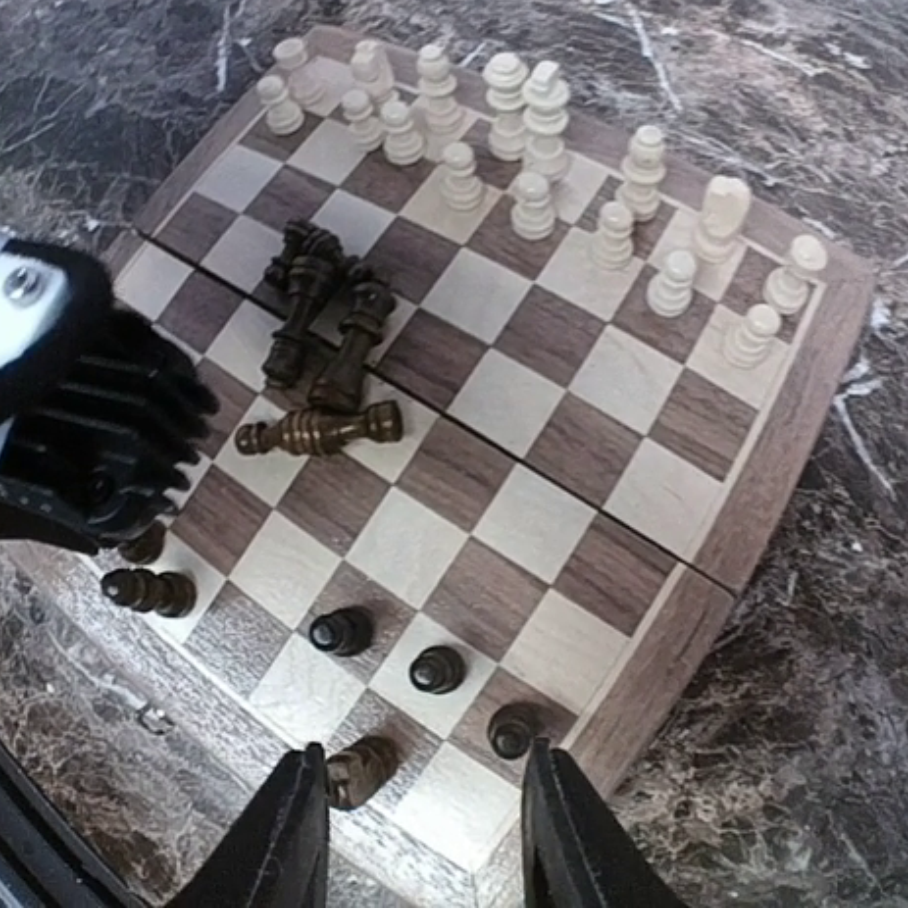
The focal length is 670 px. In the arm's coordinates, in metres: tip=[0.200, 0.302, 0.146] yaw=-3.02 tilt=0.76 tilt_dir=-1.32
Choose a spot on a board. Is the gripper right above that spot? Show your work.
Board: at (565, 524)
Going straight down, the gripper lands at: (471, 709)
Gap right in the picture: about 0.031 m
Gap up in the picture: about 0.058 m
Picture right, in the arm's axes = (cos(yaw), sin(yaw)) = (cos(-3.02), sin(-3.02)) = (-0.993, -0.121)
Picture up, in the arm's axes = (-sin(yaw), cos(yaw)) = (0.121, -0.993)
Move = gap right * picture right + gap up * picture up = 0.031 * (-0.993, -0.121) + 0.058 * (0.121, -0.993) = (-0.024, -0.061) m
New position = tip + move = (0.200, 0.302) + (-0.024, -0.061) = (0.176, 0.241) m
Length of the move = sqrt((-0.024)^2 + (-0.061)^2) = 0.066 m
Lined up (within 0.02 m)? 0.066 >= 0.02, so no
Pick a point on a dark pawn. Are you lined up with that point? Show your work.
Dark pawn: at (438, 667)
Going straight down, the gripper lands at: (471, 709)
Gap right in the picture: about -0.009 m
Gap up in the picture: about 0.013 m
Picture right, in the arm's axes = (cos(yaw), sin(yaw)) = (cos(-3.02), sin(-3.02)) = (-0.993, -0.121)
Picture up, in the arm's axes = (-sin(yaw), cos(yaw)) = (0.121, -0.993)
Move = gap right * picture right + gap up * picture up = -0.009 * (-0.993, -0.121) + 0.013 * (0.121, -0.993) = (0.011, -0.012) m
New position = tip + move = (0.200, 0.302) + (0.011, -0.012) = (0.211, 0.290) m
Length of the move = sqrt(0.011^2 + (-0.012)^2) = 0.016 m
Lined up (within 0.02 m)? 0.016 < 0.02, so yes
